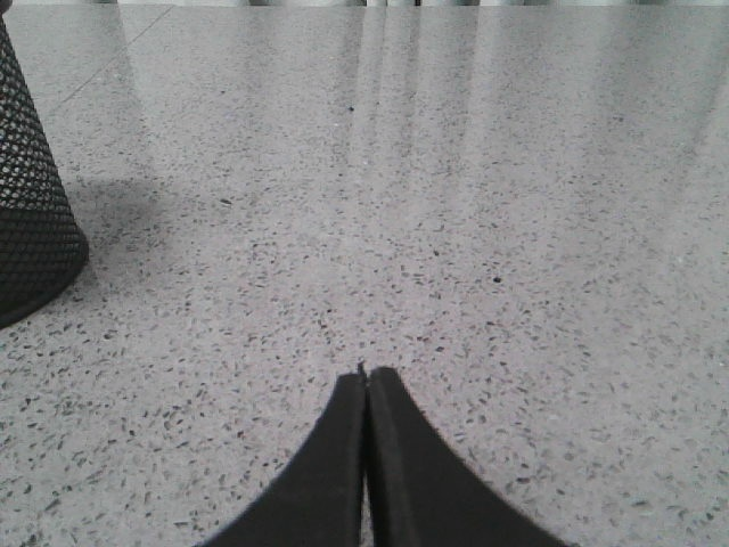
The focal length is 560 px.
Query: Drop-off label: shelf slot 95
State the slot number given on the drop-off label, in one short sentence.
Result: The drop-off label gives slot 95.
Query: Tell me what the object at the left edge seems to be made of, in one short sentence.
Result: It seems to be made of black metal mesh.
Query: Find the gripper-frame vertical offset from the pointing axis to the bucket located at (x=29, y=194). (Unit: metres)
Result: 0.026 m up
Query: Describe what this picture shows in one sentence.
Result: A dark gripper points out over a mostly empty, pale speckled surface, with part of a black mesh container visible at the left.
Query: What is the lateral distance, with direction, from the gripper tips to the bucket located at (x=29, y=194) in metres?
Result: 0.113 m left
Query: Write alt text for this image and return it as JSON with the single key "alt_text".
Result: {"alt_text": "A pale speckled surface with part of a black mesh container at the left and a dark gripper at the bottom."}
